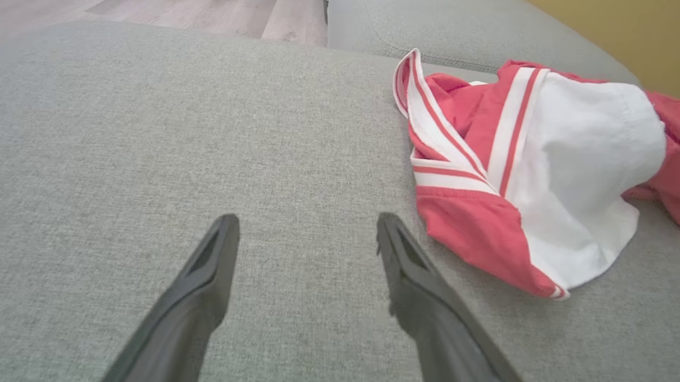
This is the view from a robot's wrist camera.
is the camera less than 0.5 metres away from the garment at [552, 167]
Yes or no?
Yes
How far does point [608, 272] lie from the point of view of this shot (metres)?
It's roughly 0.209 metres from the lens.
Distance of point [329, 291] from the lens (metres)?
Close to 0.166 metres.
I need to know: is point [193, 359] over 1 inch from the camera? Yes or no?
Yes
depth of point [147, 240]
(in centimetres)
Depth: 16.4 centimetres.
